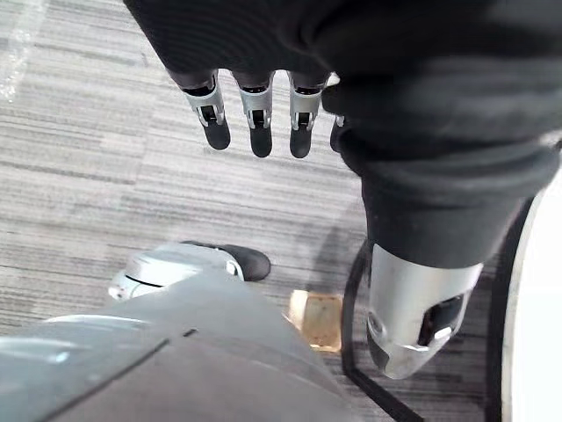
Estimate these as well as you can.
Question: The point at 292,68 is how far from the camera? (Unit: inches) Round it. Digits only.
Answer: 4

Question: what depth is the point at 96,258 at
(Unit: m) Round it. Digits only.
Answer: 0.51

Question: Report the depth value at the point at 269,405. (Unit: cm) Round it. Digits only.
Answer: 9

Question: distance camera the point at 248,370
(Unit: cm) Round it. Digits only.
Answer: 10

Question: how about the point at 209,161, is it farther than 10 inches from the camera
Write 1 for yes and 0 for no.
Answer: 1

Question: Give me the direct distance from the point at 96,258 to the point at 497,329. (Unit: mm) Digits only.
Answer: 620

